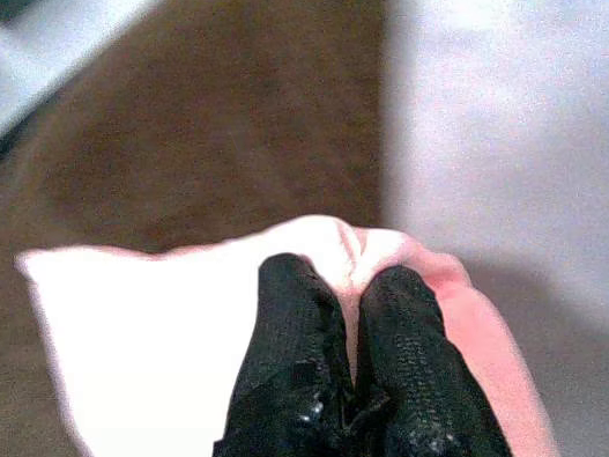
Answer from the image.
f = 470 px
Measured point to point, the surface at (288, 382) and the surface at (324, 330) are 10 mm apart.
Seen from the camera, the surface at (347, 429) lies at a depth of 61 mm.
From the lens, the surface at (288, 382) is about 62 mm away.
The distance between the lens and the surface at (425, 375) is 63 mm.
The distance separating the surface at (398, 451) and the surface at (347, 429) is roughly 7 mm.
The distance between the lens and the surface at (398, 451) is 60 mm.
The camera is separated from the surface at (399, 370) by 65 mm.
